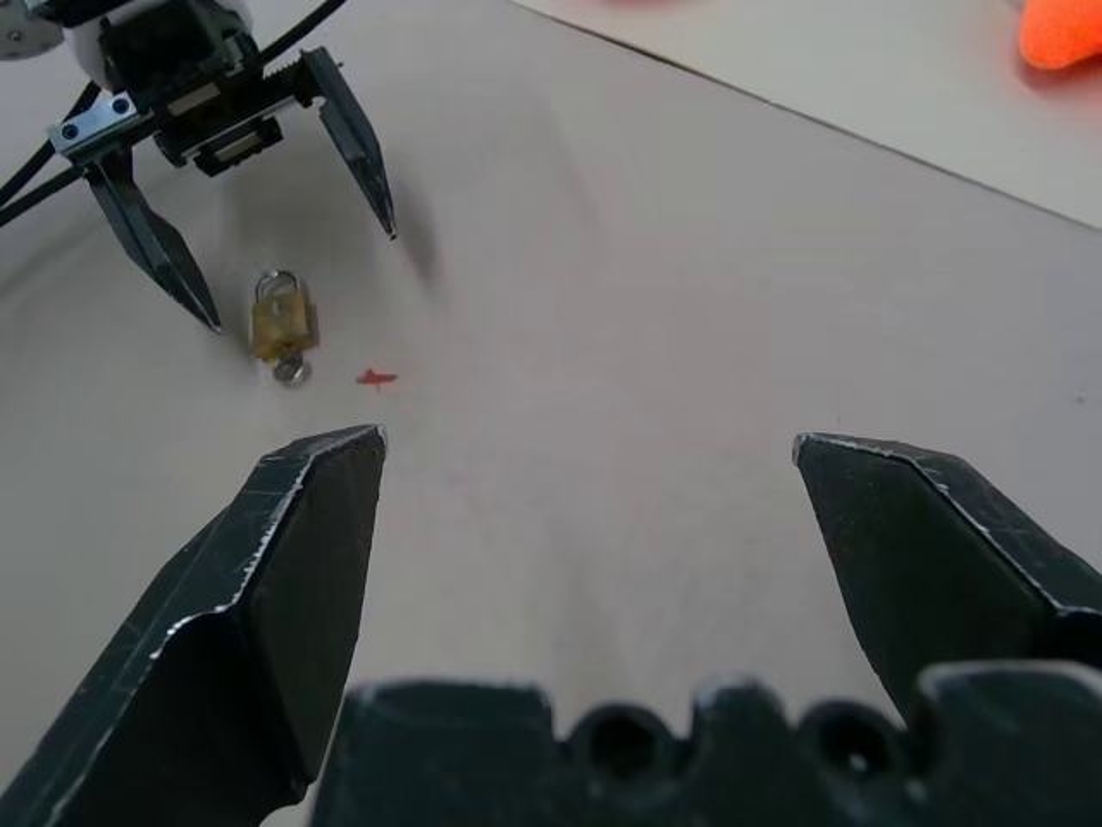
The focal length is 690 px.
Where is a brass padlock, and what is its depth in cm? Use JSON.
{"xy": [284, 319], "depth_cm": 26.3}
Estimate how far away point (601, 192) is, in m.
0.295
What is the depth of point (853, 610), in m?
0.087
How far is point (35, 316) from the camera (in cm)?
28.8
